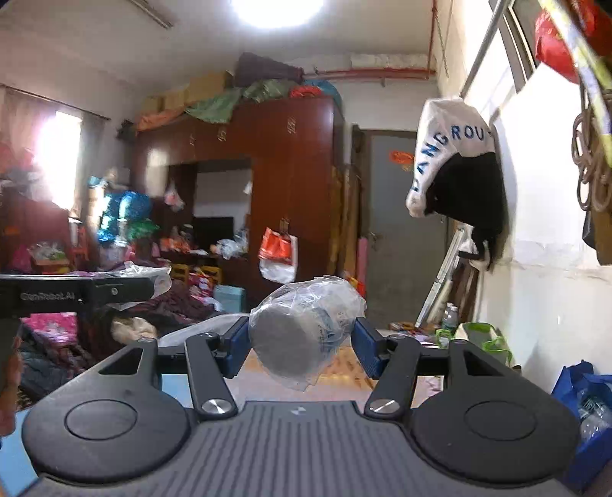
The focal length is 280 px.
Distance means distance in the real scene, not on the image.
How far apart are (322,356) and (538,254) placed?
99.8 centimetres

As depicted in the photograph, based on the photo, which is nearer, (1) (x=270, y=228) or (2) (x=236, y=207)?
(1) (x=270, y=228)

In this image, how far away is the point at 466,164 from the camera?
1.10 metres

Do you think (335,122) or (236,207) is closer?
(335,122)

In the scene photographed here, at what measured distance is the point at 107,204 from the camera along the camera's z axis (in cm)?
276.9

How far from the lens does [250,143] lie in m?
2.62

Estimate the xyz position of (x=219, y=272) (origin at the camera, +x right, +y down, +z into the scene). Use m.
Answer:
(-0.827, 0.180, 2.742)

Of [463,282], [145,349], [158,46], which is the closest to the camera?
[145,349]

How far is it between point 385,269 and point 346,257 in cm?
39.6

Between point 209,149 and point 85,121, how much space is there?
1997 mm

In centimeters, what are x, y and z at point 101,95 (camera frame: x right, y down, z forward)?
(-278.0, -220.0, 272.9)

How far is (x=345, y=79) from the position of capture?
9.066 ft

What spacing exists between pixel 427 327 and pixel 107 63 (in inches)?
180.88

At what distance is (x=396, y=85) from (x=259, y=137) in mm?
1642

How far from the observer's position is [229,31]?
2.29 m

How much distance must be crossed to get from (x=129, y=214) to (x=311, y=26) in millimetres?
2794

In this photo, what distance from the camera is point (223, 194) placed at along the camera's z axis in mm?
3232

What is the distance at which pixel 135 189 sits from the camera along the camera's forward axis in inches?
124.36

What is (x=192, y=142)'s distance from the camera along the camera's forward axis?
2.83m

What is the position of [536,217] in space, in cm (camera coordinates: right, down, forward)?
(81.9, -13.0, 74.6)

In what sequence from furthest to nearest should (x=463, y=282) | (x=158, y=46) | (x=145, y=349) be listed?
(x=158, y=46) → (x=463, y=282) → (x=145, y=349)

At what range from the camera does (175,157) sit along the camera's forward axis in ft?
9.59
